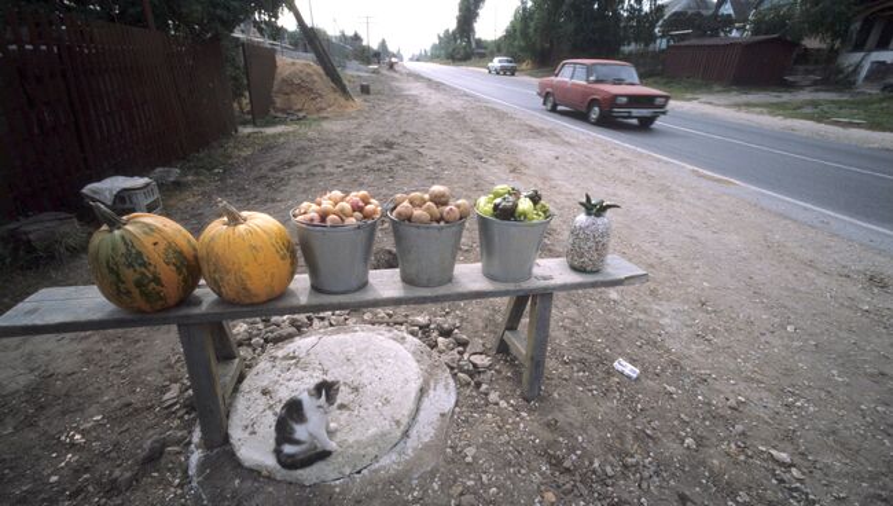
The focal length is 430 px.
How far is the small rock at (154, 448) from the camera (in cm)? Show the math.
Endpoints: (160, 435), (145, 464)
Real size ~ 17.0 cm
Size in pixels = sqrt((160 - 145)**2 + (464 - 435)**2) = 33 px
Distance from the camera = focal length * real size / size in pixels = 430 * 17.0 / 33 = 221.5 cm
